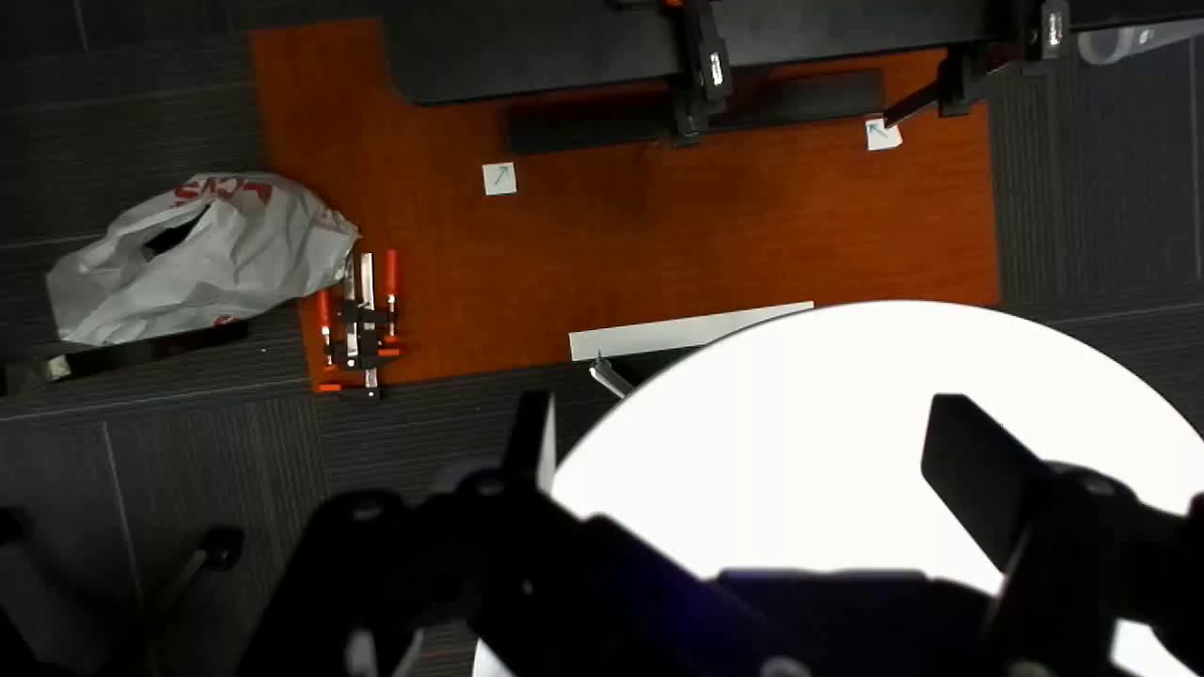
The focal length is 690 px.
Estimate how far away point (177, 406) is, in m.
1.220
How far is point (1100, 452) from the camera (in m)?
0.488
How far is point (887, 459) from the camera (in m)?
0.484
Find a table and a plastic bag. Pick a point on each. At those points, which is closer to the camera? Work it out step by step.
Table: pixel (847, 376), depth: about 47.6 cm
Plastic bag: pixel (217, 254), depth: about 89.6 cm
Comparison: 47.6 < 89.6
Closer to the camera: table
